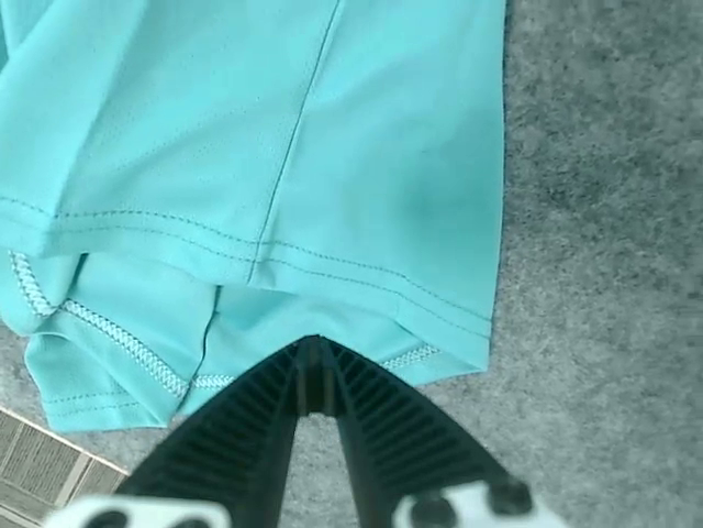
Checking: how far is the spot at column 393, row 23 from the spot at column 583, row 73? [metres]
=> 0.069 m
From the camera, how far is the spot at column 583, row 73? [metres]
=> 0.164 m
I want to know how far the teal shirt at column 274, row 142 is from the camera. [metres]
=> 0.146 m
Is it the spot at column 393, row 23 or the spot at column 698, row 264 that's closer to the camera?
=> The spot at column 393, row 23
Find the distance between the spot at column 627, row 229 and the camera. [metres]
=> 0.180 m
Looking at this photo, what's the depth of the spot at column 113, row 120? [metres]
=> 0.127 m
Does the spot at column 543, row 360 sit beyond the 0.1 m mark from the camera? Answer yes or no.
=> Yes
